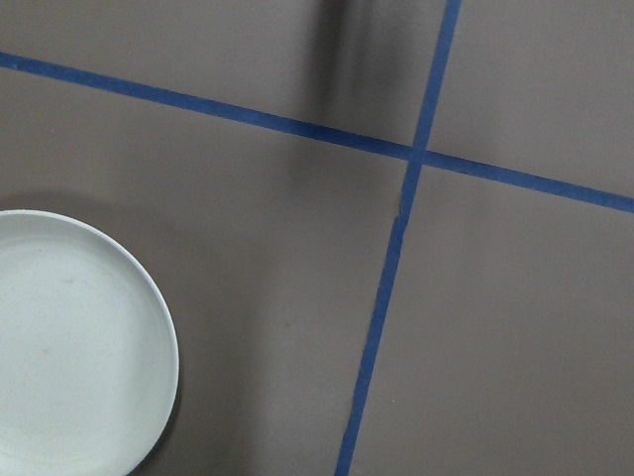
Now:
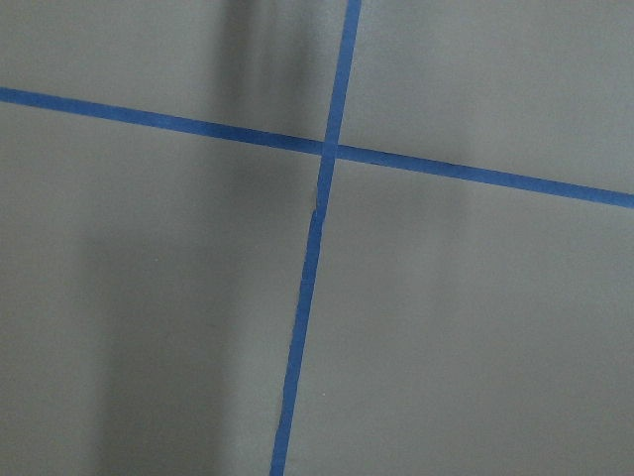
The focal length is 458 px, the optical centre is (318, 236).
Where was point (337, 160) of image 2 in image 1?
[423, 166]
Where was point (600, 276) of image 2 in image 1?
out of view
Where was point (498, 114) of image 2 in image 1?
[595, 128]
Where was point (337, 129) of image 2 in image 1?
[426, 135]
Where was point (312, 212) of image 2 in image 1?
[394, 218]
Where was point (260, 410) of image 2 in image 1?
[329, 411]
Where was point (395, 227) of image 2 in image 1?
[478, 238]
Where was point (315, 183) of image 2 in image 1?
[400, 189]
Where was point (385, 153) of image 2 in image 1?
[474, 161]
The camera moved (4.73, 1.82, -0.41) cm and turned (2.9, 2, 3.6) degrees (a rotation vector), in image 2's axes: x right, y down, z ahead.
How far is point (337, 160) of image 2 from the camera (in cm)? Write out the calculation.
Match in image 1: (423, 166)
Lens distortion: small
With the camera's turn undone = (423, 166) rotated by (-2.9, -2, -3.6) degrees = (402, 184)
Parallax in x = 402 - 337 = 65 px
Pixels from centre = 402 - 318 = 84 px
Depth = (focal length · move right - pixels from centre · move ahead) / parallax = (458 · 4.73 - 84 · (-0.41)) / 65 = (2166.34 - (-34.44)) / 65 = 2200.78 / 65 = 33.9 cm
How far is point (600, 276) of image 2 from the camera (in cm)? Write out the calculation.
Match in image 1: out of view, so can't triangulate
Depth by eye ≈ 34.5 cm
